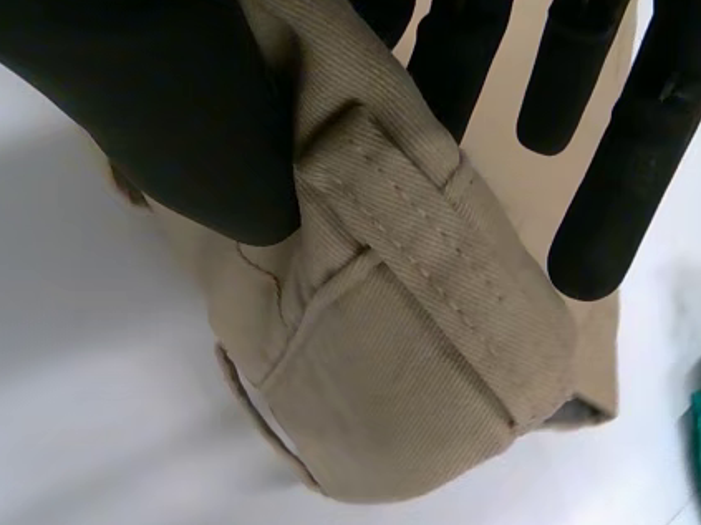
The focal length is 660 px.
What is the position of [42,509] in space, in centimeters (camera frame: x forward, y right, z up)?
(20.9, -9.7, -7.8)

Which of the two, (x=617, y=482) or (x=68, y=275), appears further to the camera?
(x=617, y=482)

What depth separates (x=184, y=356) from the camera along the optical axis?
238 millimetres

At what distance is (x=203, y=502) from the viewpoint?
23.4cm

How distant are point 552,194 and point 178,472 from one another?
0.241 meters

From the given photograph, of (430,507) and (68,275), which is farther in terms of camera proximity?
(430,507)

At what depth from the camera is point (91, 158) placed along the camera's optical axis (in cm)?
23.4

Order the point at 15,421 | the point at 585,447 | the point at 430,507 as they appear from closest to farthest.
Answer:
the point at 15,421, the point at 430,507, the point at 585,447

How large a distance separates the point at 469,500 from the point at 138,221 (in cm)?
19.0

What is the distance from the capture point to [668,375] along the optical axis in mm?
390

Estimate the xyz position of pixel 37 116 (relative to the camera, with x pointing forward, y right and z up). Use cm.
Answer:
(22.5, -10.5, 4.9)

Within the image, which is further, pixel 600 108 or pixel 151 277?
pixel 600 108

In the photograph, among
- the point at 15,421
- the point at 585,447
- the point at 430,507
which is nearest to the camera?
the point at 15,421

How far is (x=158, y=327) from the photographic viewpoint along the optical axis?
235 mm

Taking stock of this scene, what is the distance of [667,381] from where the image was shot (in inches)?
15.29

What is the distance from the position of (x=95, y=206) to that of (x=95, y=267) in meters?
0.022

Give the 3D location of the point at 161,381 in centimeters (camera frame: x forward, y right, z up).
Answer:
(23.3, -6.6, -4.2)

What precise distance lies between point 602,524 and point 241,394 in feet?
0.722

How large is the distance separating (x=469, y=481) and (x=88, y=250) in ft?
0.629

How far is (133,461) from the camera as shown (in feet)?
0.737

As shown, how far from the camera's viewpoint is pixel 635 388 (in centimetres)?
37.1

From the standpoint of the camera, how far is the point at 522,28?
1.164 feet

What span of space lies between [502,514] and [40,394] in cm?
21.0
